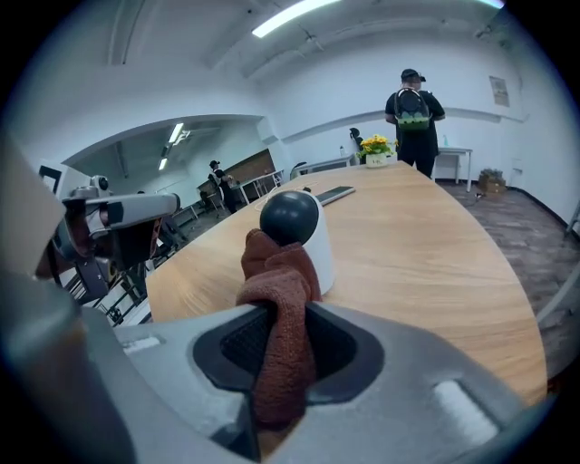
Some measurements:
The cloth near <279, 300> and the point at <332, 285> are 3.6 inches apart.
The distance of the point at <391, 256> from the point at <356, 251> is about 1.9 inches.
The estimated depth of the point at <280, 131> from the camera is 110.6 inches.
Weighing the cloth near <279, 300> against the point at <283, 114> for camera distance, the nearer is the cloth near <279, 300>.
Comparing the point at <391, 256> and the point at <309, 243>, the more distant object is the point at <391, 256>.
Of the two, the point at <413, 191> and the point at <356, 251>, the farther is the point at <413, 191>.
